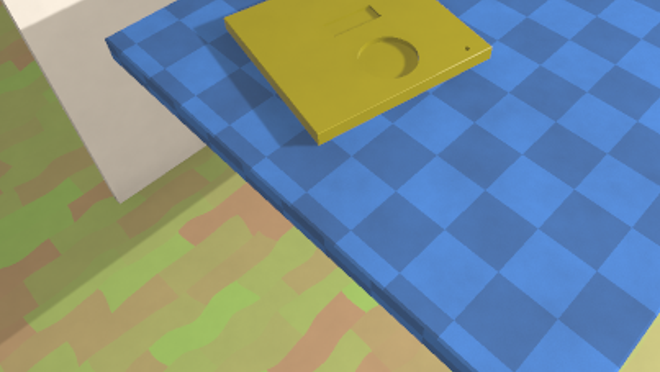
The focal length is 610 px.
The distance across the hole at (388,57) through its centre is 0.055m.
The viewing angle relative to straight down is 35°.
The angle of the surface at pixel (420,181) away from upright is 90°.
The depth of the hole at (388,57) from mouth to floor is 0.006m.
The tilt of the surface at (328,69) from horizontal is 0°.
